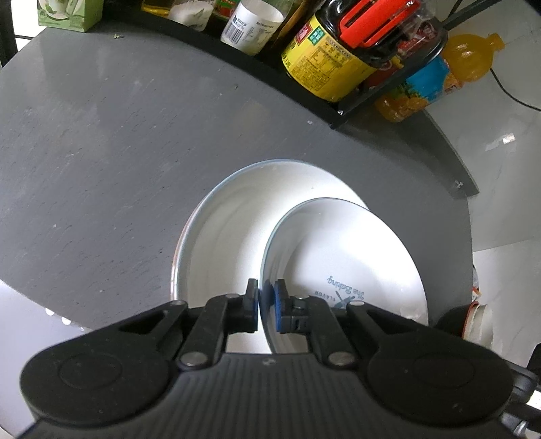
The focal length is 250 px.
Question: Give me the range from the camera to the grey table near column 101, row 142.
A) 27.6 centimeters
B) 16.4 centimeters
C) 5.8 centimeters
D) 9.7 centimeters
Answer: B) 16.4 centimeters

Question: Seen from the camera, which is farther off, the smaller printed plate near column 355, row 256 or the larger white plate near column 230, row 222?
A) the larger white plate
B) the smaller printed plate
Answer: B) the smaller printed plate

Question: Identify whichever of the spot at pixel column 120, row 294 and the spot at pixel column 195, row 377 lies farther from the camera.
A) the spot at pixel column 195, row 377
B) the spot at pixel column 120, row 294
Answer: B) the spot at pixel column 120, row 294

